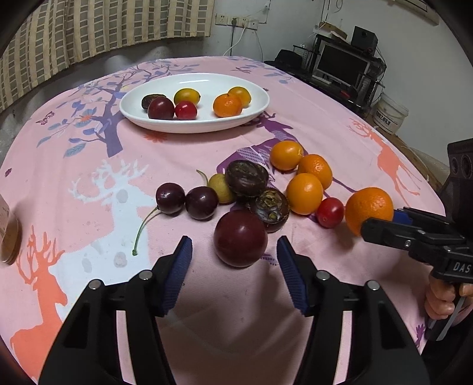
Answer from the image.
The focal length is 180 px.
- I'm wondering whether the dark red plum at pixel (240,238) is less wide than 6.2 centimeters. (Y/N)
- Y
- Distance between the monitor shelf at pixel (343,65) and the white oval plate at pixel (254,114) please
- 146.2 centimeters
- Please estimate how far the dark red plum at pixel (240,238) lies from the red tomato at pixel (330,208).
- 9.5 centimeters
